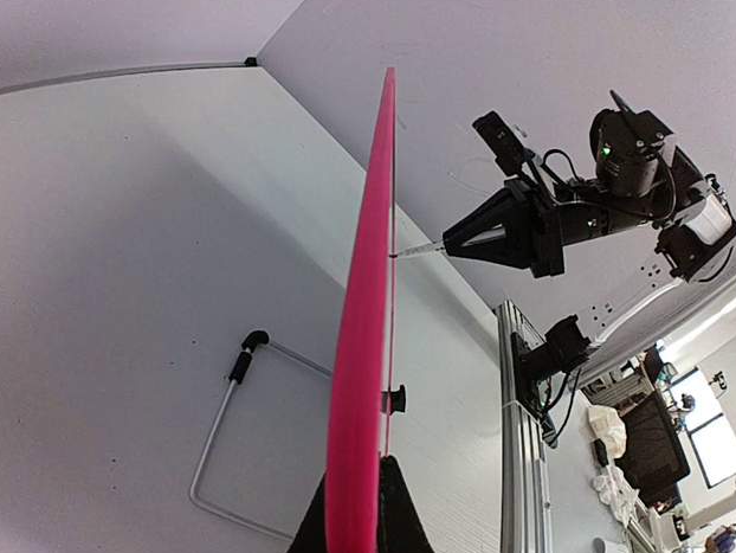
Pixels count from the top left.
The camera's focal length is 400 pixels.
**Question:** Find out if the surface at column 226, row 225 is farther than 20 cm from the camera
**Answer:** yes

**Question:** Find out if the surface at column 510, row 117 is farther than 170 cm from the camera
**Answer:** no

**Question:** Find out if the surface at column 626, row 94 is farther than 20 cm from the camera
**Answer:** yes

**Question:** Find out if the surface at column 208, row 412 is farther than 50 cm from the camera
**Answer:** no

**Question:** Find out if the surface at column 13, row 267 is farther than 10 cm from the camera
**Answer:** yes

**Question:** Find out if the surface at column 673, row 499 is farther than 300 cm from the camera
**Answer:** no

